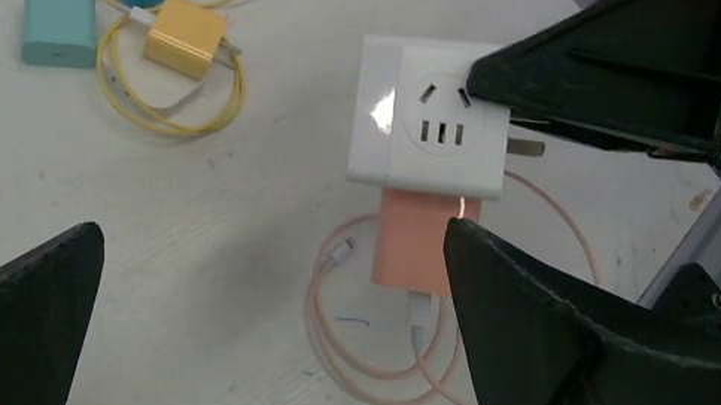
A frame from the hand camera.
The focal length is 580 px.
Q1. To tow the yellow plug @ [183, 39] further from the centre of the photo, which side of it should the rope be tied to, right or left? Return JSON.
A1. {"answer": "left"}

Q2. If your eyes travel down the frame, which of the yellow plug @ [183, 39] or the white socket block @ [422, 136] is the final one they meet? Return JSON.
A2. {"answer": "the white socket block"}

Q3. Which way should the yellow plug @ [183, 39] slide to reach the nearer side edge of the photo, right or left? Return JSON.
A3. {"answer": "left"}

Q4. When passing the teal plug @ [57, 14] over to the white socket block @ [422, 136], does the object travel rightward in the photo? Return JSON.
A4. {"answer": "yes"}

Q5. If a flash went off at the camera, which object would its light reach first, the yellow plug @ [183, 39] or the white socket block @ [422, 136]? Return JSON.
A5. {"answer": "the white socket block"}

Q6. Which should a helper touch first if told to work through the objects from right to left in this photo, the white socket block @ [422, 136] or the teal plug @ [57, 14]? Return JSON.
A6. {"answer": "the white socket block"}

